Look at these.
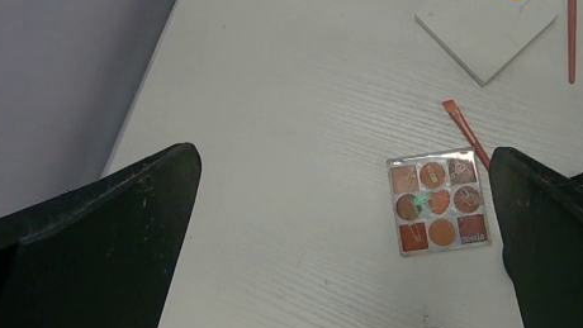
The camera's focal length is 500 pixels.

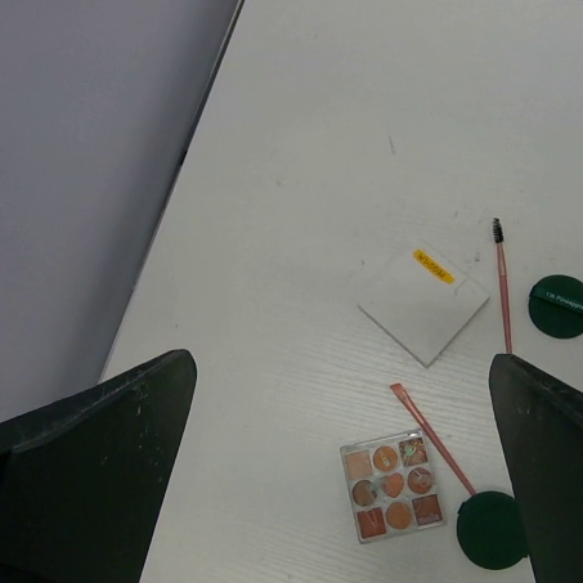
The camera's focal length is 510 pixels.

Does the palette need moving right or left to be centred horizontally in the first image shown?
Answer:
left
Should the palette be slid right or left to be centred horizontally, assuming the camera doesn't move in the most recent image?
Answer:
left
